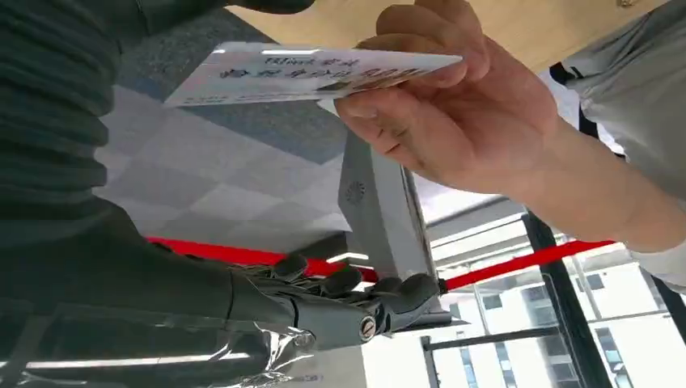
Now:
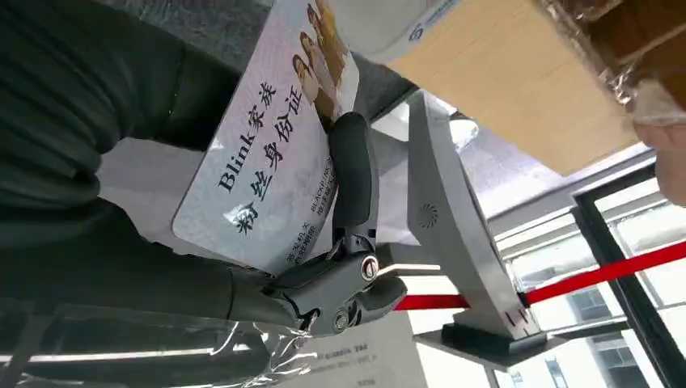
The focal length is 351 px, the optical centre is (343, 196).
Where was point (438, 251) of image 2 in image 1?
[361, 230]
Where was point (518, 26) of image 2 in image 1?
out of view
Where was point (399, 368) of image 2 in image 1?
[340, 355]
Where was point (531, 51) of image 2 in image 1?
out of view
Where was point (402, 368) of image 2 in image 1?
[344, 355]
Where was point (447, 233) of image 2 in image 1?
[370, 211]
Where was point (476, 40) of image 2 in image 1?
out of view
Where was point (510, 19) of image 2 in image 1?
out of view
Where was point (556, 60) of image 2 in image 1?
out of view
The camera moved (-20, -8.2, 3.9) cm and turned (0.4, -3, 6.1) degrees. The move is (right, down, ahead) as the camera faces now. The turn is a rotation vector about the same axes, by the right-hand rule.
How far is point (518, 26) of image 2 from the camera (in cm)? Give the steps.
Same point in image 1: out of view, so can't triangulate
Depth ~ 25.3 cm
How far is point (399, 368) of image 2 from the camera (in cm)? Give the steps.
Same point in image 1: (340, 355)
Lens distortion: small
Corrected for the turn = (340, 355) rotated by (-0.4, 3, -6.1) degrees = (376, 357)
Parallax in x = 376 - 399 = -23 px
Pixels from centre = 376 - 343 = 33 px
Depth = (focal length * move right - pixels from centre * move ahead) / parallax = (351 * (-20) - 33 * 3.9) / (-23) = (-7020 - 128.7) / (-23) = -7148.7 / (-23) = 310.8 cm
